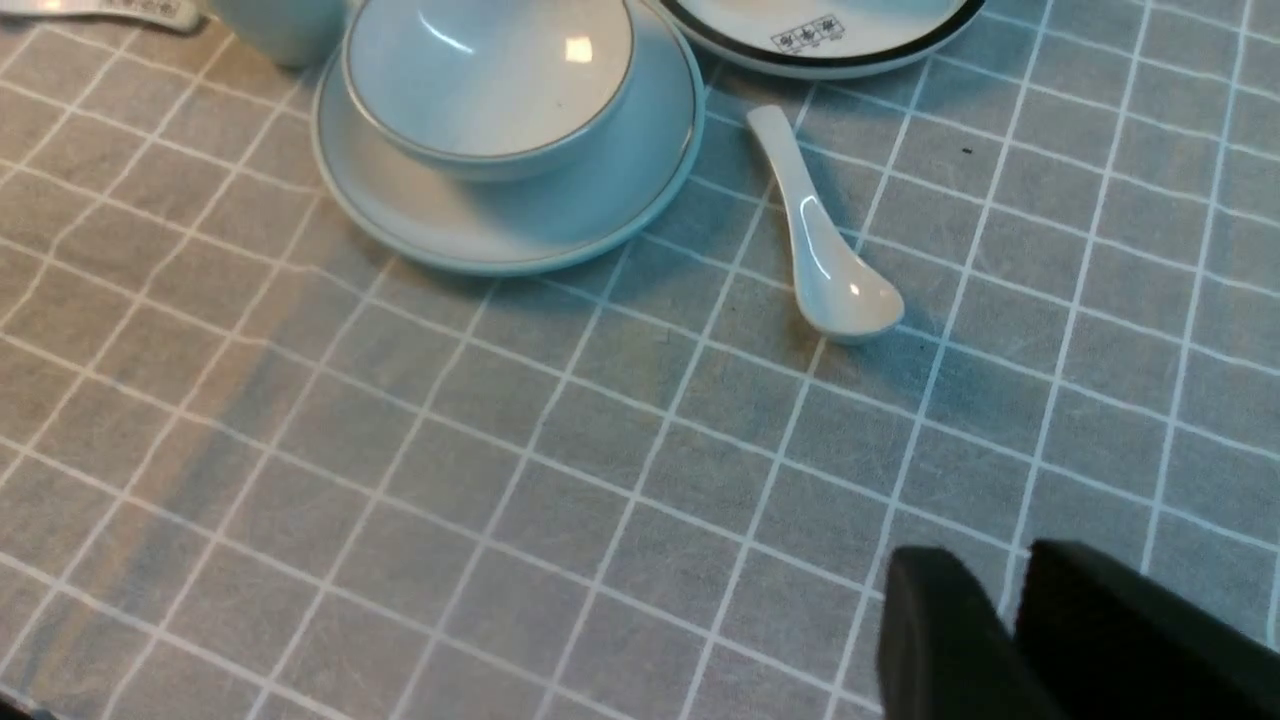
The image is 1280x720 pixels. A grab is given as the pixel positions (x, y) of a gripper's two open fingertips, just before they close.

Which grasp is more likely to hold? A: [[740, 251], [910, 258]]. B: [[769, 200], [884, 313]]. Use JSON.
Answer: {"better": "A", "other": "too_narrow"}

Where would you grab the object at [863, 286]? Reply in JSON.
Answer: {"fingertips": [[761, 241], [852, 221]]}

